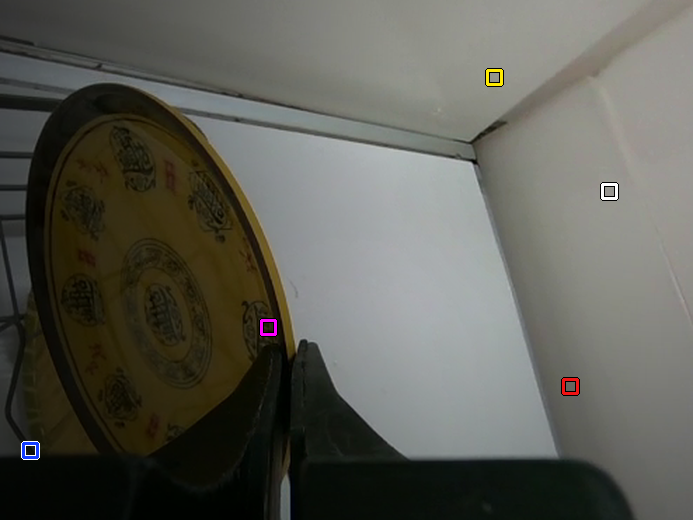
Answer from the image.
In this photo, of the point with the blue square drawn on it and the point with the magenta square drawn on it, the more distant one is the point with the blue square drawn on it.
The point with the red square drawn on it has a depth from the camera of 25.0 inches.
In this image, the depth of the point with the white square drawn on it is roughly 24.0 inches.
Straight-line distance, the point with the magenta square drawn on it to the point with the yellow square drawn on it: 20.9 inches.
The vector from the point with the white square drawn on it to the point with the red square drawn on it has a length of 8.6 inches.
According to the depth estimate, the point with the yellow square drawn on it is 23.9 inches from the camera.
